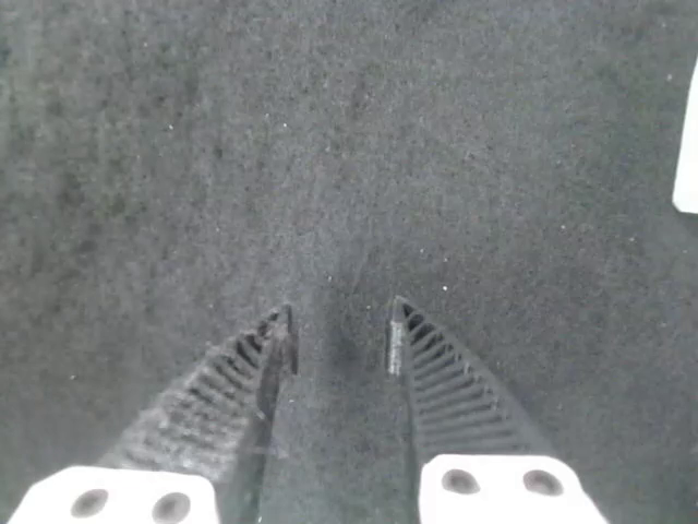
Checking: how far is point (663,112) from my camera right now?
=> 13.2 cm or so.
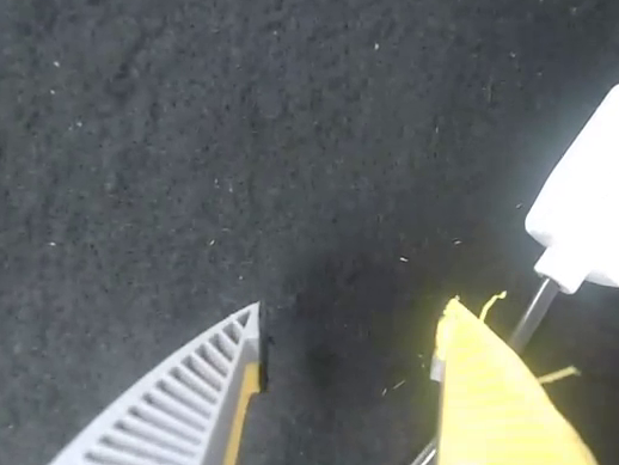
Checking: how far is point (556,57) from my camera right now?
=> 15.1 cm or so.
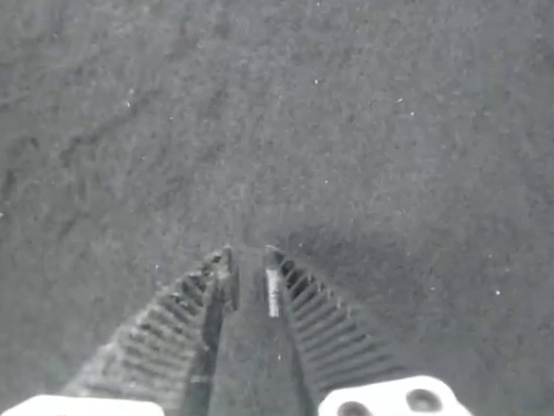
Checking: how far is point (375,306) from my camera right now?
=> 13.9 cm or so.
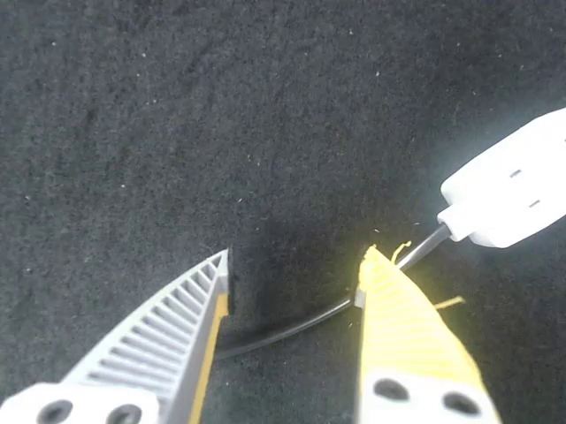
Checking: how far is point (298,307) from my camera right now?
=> 14.7 cm or so.
